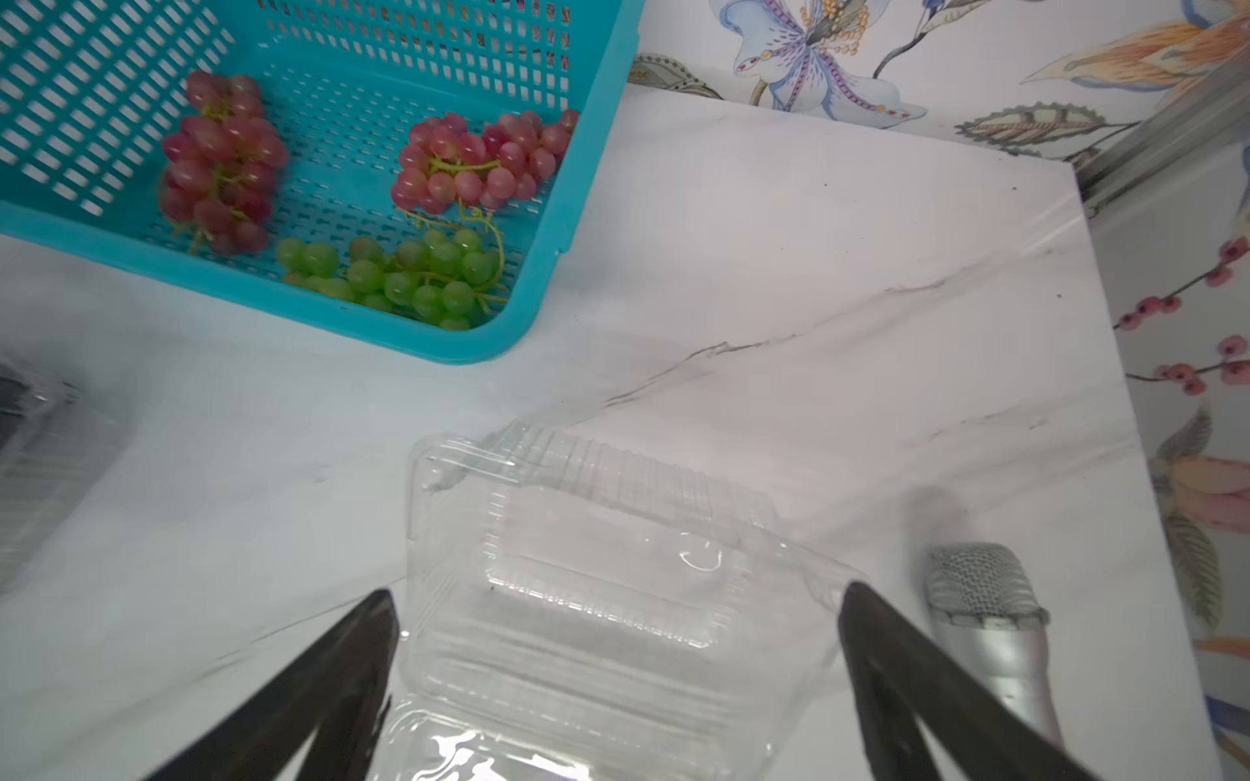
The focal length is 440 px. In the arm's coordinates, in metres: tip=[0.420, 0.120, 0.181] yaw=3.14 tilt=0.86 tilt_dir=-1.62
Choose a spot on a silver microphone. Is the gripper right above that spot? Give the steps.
Silver microphone: at (988, 623)
Where the gripper would land: (596, 592)
Gap right in the image ≈ 0.200 m
Gap up in the image ≈ -0.011 m
Image right, in the arm's axes = (cos(yaw), sin(yaw)) = (cos(3.14), sin(3.14)) = (-1.000, 0.002)
Image up, in the arm's axes = (-sin(yaw), cos(yaw)) = (-0.002, -1.000)
Move = gap right × image right + gap up × image up = 0.200 × (-1.000, 0.002) + (-0.011) × (-0.002, -1.000) = (-0.200, 0.011) m
Target = tip + move = (0.420, 0.120) + (-0.200, 0.011) = (0.220, 0.131) m
Distance to move = √((-0.200)² + 0.011²) = 0.200 m
Lined up (within 0.02 m)? 0.200 ≥ 0.02, so no
